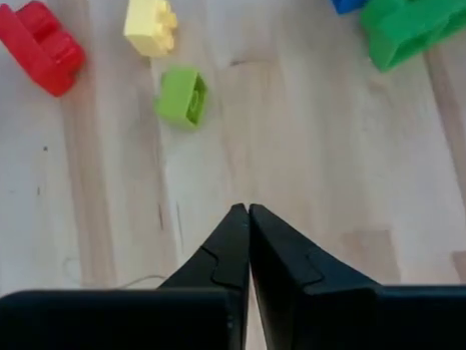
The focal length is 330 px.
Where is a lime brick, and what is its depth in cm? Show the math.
Pixel: (181, 95)
Endpoints: (175, 123), (189, 67)
Size in the image = √((189 - 175)² + (123 - 67)²) = 58 px
Actual size ≈ 3.5 cm
Distance = focal length · actual size / size in the image = 330 · 3.5 / 58 = 19.9 cm
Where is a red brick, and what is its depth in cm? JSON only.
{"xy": [35, 46], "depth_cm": 21.7}
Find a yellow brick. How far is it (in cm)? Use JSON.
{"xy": [150, 20], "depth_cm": 20.5}
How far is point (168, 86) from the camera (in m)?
0.197
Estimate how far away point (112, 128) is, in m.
0.234
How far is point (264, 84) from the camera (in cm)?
22.0
